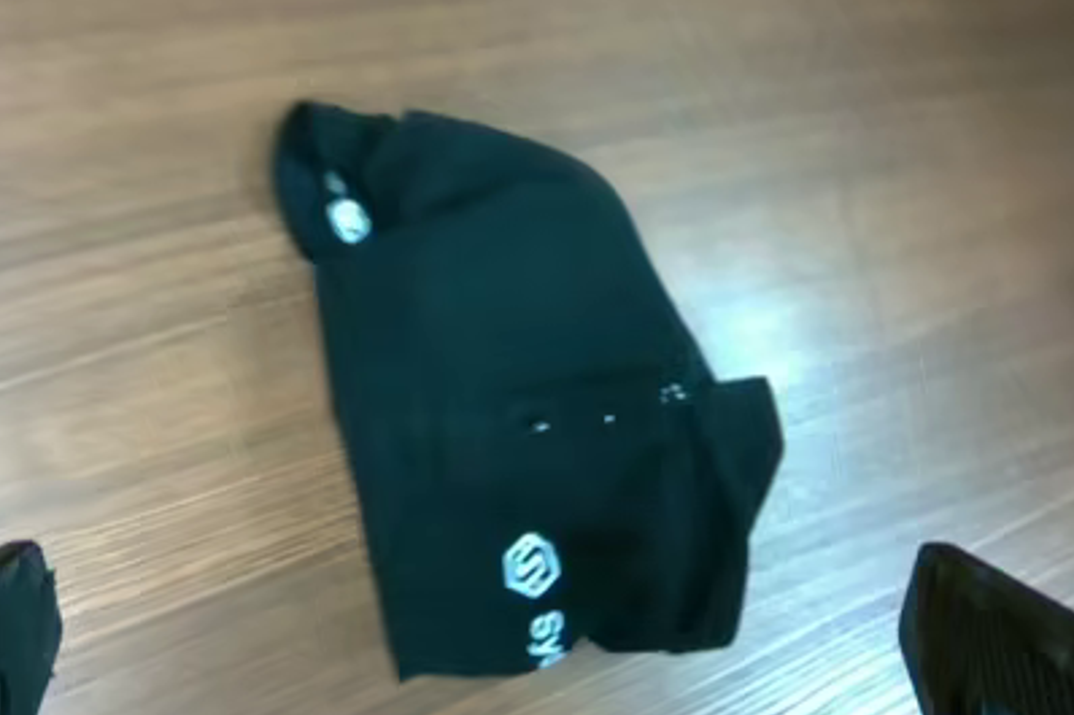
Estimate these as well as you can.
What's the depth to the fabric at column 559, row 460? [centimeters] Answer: 35.3 centimeters
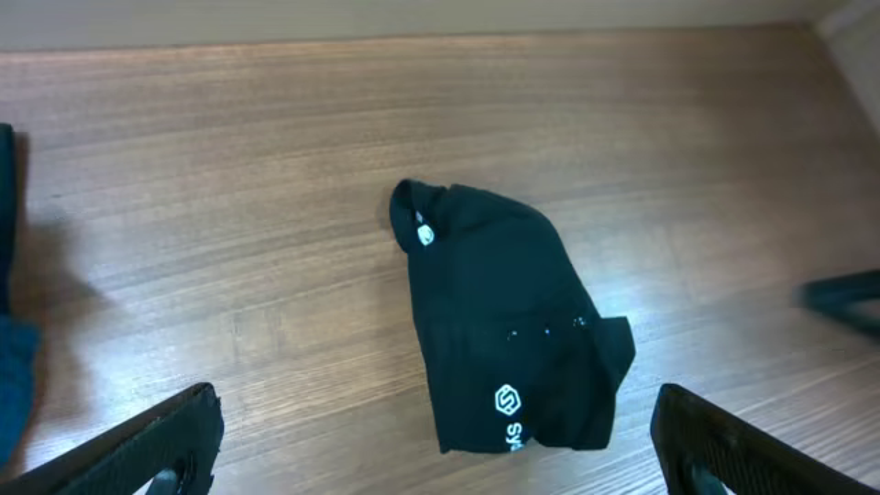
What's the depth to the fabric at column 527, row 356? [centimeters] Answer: 37.6 centimeters
